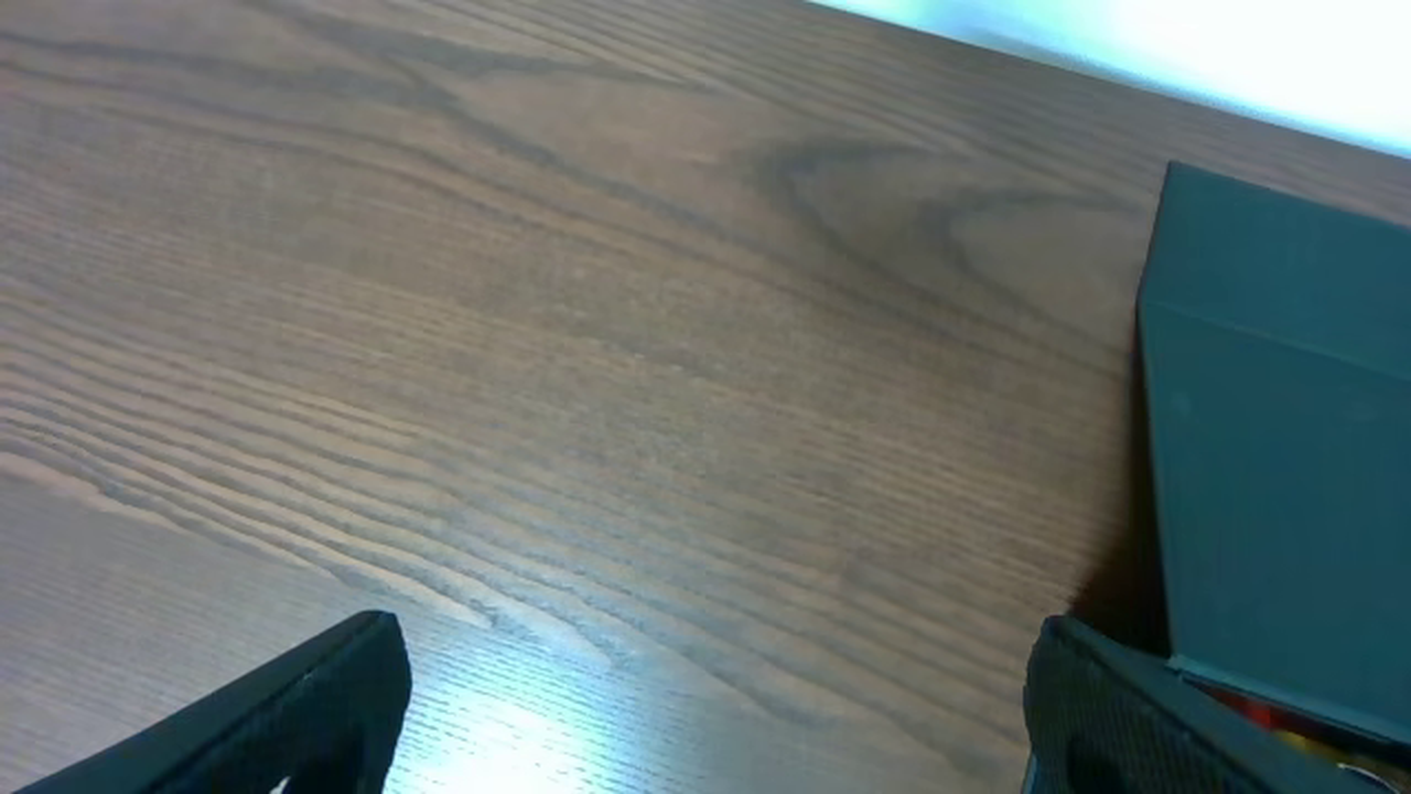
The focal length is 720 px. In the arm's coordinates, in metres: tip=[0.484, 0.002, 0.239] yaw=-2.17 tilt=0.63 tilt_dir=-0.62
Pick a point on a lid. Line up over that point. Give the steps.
Lid: at (1275, 283)
Spot straight below the gripper: (699, 558)
Offset right in the picture ≈ 0.287 m
Offset up in the picture ≈ 0.138 m
Picture right, in the arm's axes = (cos(yaw), sin(yaw)) = (cos(-2.17), sin(-2.17)) = (-0.564, -0.826)
Picture up, in the arm's axes = (-sin(yaw), cos(yaw)) = (0.826, -0.564)
Move = offset right × picture right + offset up × picture up = 0.287 × (-0.564, -0.826) + 0.138 × (0.826, -0.564) = (-0.048, -0.315) m
Goal = tip + move = (0.484, 0.002) + (-0.048, -0.315) = (0.436, -0.313) m
Distance to move = √((-0.048)² + (-0.315)²) = 0.319 m
Lined up before moving (within 0.02 m)? 0.319 ≥ 0.02, so no
